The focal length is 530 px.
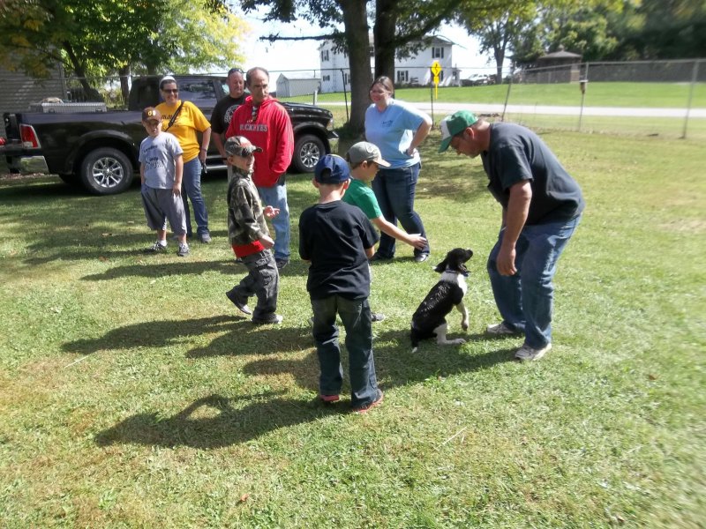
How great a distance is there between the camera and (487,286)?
5.25 meters

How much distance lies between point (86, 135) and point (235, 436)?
7.87 meters

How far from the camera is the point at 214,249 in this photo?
21.6ft

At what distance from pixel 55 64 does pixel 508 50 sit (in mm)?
71272

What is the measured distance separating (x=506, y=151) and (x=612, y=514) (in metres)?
2.03

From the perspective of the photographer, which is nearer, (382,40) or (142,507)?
(142,507)

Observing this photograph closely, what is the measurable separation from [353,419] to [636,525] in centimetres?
152

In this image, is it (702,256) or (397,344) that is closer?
(397,344)

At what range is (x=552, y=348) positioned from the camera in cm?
392

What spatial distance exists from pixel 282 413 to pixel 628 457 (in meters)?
1.94

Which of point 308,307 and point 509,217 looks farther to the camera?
point 308,307

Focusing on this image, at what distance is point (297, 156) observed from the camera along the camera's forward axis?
11.2 metres

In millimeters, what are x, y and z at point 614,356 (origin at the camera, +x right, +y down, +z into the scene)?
(1871, 659, 3803)

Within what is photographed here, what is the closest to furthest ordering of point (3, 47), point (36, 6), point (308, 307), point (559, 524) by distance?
point (559, 524)
point (308, 307)
point (36, 6)
point (3, 47)

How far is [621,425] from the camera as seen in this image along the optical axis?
3.02 meters

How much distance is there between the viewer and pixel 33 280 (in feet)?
18.4

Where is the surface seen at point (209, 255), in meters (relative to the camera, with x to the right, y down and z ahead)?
(-1.72, -0.11, 6.39)

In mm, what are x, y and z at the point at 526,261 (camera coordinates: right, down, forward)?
(1188, -21, 3643)

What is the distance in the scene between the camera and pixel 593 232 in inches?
275

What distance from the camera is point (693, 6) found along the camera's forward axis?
6.77 meters

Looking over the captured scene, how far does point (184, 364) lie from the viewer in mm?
3896

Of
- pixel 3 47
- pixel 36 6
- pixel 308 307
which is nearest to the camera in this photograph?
pixel 308 307

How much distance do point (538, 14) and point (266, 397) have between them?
56.7 feet
